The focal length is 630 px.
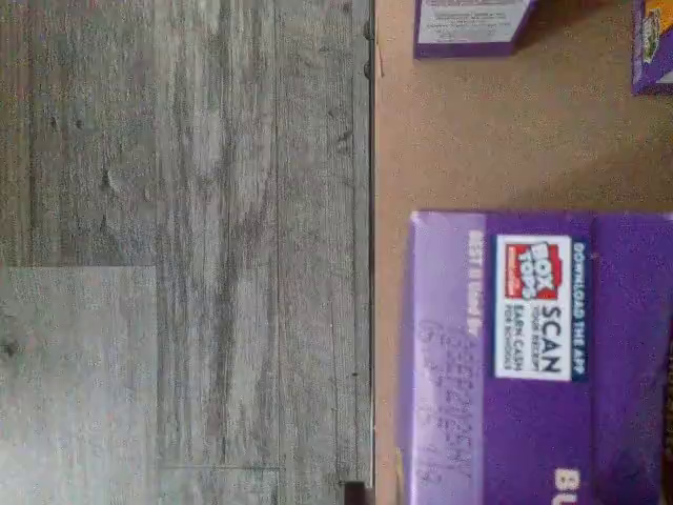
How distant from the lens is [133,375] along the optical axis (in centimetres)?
39.5

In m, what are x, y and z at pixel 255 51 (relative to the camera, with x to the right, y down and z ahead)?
(-0.055, -0.130, 0.389)

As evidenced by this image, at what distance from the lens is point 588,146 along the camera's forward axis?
0.304 meters

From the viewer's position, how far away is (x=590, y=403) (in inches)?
4.26

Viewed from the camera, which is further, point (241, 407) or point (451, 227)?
point (241, 407)

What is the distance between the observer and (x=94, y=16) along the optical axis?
396mm

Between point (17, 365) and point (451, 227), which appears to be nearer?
point (451, 227)

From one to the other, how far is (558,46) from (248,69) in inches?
7.20

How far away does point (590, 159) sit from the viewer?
30.4cm

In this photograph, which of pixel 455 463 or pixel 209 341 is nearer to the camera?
pixel 455 463

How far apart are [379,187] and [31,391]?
25.9cm

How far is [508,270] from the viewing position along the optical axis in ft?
0.362

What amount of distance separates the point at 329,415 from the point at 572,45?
9.57 inches

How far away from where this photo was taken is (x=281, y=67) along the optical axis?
38.8cm

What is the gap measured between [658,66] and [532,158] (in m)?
0.065

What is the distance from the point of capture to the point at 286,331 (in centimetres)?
38.9

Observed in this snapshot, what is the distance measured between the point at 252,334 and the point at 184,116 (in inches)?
5.54

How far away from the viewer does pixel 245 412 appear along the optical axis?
0.390 metres

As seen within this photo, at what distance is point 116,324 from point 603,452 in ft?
1.125

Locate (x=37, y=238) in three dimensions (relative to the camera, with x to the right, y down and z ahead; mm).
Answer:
(-193, -16, 400)

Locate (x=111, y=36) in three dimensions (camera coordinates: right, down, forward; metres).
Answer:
(-0.145, -0.141, 0.395)
